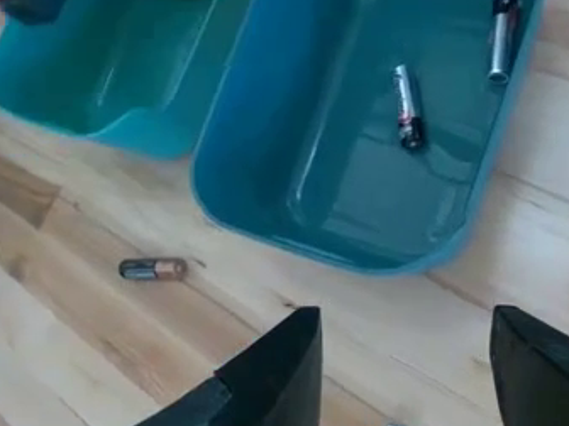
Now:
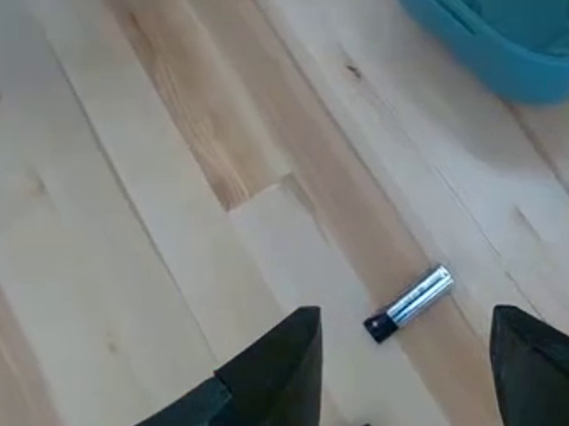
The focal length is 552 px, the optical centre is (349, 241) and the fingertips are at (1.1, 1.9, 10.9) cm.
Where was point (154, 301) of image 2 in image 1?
out of view
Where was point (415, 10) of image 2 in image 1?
[313, 259]
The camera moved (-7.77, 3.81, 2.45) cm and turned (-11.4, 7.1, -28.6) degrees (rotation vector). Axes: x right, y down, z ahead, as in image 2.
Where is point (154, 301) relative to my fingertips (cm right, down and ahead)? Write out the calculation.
Same point in image 1: out of view, so can't triangulate
Depth ≈ 30.4 cm
Right of the camera = (x - centre x) * depth / focal length = (154 - 349) * 30.4 / 552 = -10.7 cm
Down from the camera = (y - centre y) * depth / focal length = (301 - 241) * 30.4 / 552 = 3.3 cm
Offset = (right, down, depth) - fingertips = (-10.7, 3.3, 30.4) - (1.1, 1.9, 10.9) = (-11.8, 1.4, 19.5) cm
Between the fingers? no
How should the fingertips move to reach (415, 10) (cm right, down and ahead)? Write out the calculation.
Same point in image 1: (313, 259)
Lens distortion: small
Without the rotation = (313, 259) rotated by (11.4, -7.1, 28.6) degrees = (268, 115)
Disparity in x = 268 - 415 = -147 px
Pixels from centre = 268 - 349 = -81 px
Depth = (focal length * move right - pixels from centre * move ahead) / disparity = (552 * (-7.77) - (-81) * 2.45) / (-147) = (-4289.04 - (-198.45)) / (-147) = -4090.59 / (-147) = 27.8 cm
Right of the camera = (x - centre x) * depth / focal length = (415 - 349) * 27.8 / 552 = 3.3 cm
Down from the camera = (y - centre y) * depth / focal length = (10 - 241) * 27.8 / 552 = -11.6 cm
Offset = (right, down, depth) - fingertips = (3.3, -11.6, 27.8) - (1.1, 1.9, 10.9) = (2.2, -13.5, 16.9) cm
Between the fingers? no
